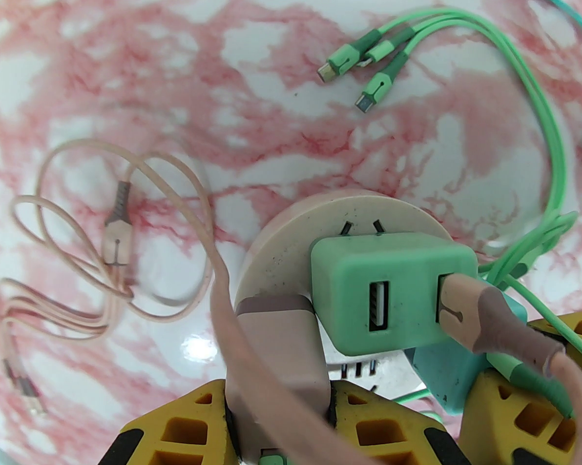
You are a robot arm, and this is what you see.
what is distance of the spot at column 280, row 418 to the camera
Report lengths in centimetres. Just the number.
6.8

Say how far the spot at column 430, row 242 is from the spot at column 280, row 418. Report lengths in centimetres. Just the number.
6.8

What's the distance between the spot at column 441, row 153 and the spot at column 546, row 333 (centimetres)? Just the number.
9.8

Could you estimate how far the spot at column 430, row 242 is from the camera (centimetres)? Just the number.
9.8

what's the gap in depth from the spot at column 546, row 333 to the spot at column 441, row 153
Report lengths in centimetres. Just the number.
6.6

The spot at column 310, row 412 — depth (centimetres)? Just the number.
7.0

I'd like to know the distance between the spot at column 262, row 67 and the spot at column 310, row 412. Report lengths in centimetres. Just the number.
14.0

